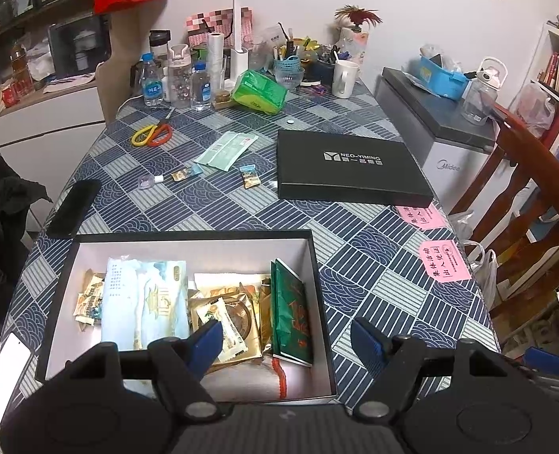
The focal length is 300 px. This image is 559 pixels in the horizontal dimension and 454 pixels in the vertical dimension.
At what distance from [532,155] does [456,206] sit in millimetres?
306

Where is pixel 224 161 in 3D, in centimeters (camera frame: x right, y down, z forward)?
(-11.8, -14.3, 62.5)

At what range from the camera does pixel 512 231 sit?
24.54 inches

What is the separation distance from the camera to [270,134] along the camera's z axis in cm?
72.8

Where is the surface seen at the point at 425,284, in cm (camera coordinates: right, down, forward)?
(25.3, 9.5, 46.1)

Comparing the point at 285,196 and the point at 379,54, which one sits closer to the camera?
the point at 285,196

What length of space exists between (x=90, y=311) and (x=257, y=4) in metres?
1.184

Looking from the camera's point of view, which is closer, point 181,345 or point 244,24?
point 181,345

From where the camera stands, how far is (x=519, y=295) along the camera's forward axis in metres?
0.548

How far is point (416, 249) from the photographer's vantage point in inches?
20.09

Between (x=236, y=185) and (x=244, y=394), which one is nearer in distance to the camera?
(x=244, y=394)

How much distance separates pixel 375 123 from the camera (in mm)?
837

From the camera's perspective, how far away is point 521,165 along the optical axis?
0.587 meters

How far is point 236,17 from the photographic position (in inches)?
30.37

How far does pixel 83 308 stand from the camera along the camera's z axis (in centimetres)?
30.6

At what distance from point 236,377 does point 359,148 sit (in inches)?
21.37

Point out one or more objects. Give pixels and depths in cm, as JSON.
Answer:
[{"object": "open box", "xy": [313, 277], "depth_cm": 33.2}, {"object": "counter", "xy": [372, 252], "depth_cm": 49.9}, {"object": "candies", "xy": [249, 175], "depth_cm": 59.9}]

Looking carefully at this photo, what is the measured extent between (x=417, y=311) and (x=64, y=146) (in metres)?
1.263
